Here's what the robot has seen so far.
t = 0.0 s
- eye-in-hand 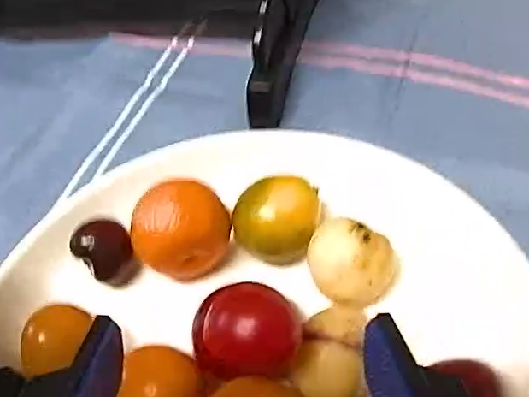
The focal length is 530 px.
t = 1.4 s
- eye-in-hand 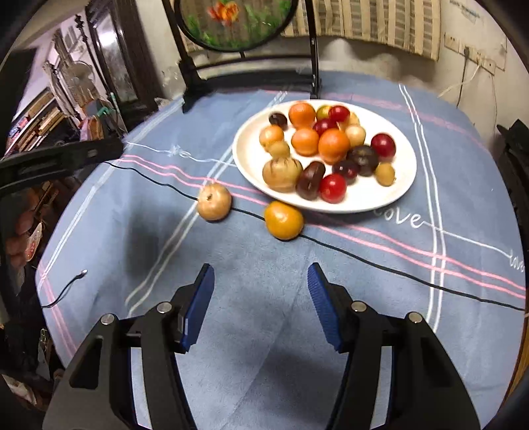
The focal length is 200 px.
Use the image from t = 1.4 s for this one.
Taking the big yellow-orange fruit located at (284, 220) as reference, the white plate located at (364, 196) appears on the right side in the photo.
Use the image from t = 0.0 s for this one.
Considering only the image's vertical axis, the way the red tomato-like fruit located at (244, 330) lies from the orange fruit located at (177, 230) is down.
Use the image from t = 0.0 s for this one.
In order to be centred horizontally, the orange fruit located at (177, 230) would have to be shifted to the right.
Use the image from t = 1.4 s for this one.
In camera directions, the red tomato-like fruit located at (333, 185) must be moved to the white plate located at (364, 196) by 4.6 cm to the right, 0.8 cm down and 1.6 cm forward.
